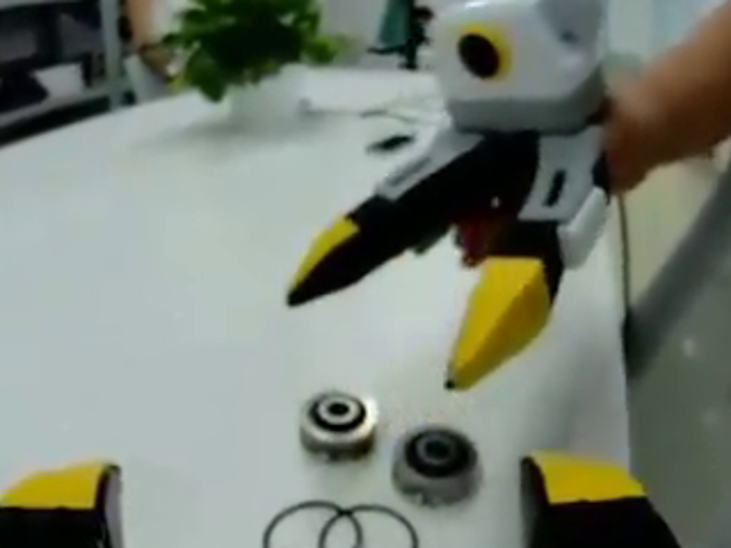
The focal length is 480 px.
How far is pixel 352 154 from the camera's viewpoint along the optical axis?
0.741m

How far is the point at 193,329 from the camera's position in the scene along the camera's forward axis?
0.331 m

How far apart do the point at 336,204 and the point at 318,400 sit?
1.100 ft

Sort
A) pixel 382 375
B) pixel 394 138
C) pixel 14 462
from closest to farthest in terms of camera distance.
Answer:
pixel 14 462
pixel 382 375
pixel 394 138

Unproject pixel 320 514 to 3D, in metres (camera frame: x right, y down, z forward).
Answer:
(-0.018, 0.114, 0.210)

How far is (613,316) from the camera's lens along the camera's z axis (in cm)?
35.9

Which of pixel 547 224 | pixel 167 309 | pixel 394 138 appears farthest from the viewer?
pixel 394 138

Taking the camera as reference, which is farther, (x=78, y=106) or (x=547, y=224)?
(x=78, y=106)

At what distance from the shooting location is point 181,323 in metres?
0.339

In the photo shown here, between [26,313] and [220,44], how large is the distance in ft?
2.054

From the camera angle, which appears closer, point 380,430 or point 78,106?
point 380,430

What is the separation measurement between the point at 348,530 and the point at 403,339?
0.505 feet

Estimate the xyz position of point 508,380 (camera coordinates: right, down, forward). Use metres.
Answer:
(0.092, 0.068, 0.297)

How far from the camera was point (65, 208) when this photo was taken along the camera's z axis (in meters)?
0.533

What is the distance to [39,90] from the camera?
193.7 cm

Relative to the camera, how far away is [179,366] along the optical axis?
0.972 ft

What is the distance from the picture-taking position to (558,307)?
0.371 meters

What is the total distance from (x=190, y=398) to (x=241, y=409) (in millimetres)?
33

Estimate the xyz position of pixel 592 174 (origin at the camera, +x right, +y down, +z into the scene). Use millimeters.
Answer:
(100, -42, 194)

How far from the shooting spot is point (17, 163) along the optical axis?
746 millimetres

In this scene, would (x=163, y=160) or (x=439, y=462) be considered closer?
(x=439, y=462)

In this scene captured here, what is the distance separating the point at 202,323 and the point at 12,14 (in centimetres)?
278.5

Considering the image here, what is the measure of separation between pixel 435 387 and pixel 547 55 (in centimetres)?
19.7
